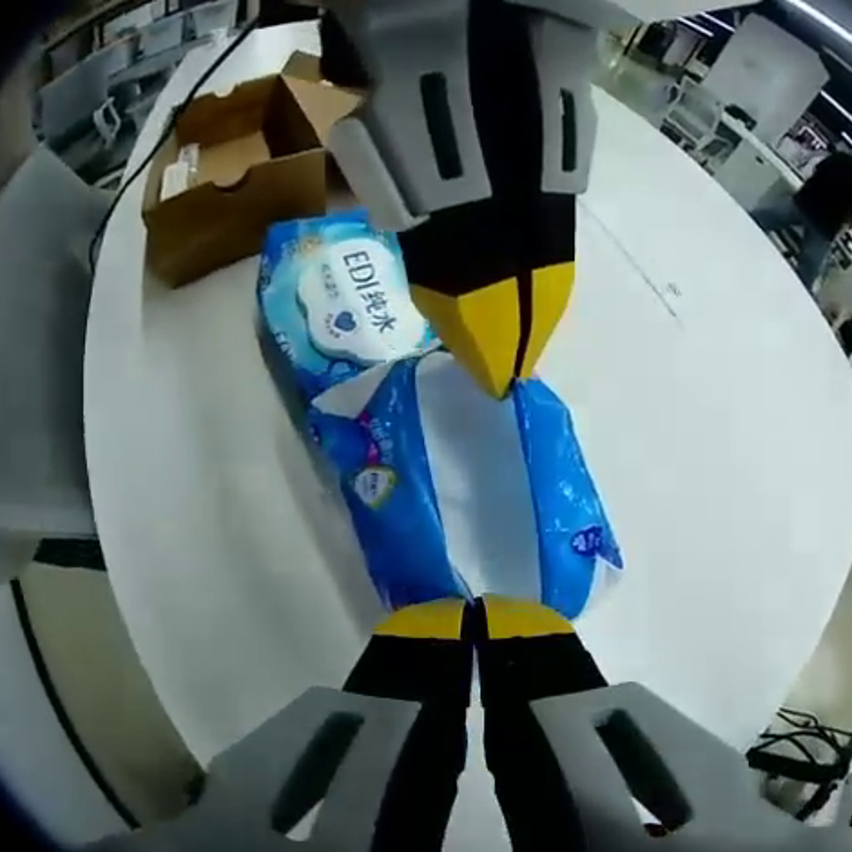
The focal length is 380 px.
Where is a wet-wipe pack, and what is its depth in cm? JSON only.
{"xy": [414, 466], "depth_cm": 12.8}
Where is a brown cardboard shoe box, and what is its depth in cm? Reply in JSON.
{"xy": [261, 167], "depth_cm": 20.1}
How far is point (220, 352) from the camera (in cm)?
23.5
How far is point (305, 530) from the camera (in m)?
0.210
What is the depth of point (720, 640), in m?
0.243
